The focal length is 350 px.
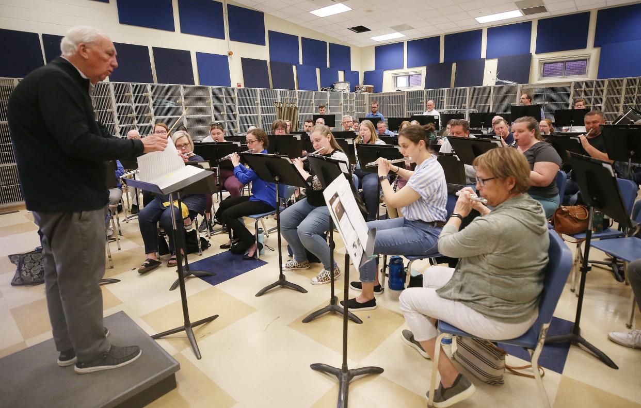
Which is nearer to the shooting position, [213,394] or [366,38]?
[213,394]

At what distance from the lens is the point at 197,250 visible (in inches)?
166

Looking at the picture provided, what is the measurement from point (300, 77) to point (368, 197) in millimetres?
8546

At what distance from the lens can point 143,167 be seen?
7.18 ft

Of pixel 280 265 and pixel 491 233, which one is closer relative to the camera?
pixel 491 233

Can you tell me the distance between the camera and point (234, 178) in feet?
16.7

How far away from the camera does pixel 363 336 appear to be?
249cm

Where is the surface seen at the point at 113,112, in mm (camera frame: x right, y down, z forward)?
(-4270, -1898, 7152)

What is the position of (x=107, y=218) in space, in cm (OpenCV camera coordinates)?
(-239, 16, 389)

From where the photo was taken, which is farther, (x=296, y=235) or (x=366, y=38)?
(x=366, y=38)

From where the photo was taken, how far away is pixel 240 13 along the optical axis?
32.0 feet

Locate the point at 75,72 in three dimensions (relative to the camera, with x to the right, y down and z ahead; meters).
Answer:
(-1.21, -0.65, 1.71)

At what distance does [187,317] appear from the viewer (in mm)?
2520

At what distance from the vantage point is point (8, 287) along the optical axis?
11.1 ft

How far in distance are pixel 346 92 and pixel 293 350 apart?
1142 cm

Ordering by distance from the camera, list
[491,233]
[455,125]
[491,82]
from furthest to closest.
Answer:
[491,82] → [455,125] → [491,233]

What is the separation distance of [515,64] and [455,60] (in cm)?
197

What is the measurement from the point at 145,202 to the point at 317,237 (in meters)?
2.71

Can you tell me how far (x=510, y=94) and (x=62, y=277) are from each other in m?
12.0

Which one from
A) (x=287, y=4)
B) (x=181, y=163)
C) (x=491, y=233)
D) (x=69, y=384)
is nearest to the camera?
(x=491, y=233)

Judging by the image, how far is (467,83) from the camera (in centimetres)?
1188

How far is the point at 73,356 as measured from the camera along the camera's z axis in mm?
2039

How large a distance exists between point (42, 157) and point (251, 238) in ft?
8.03
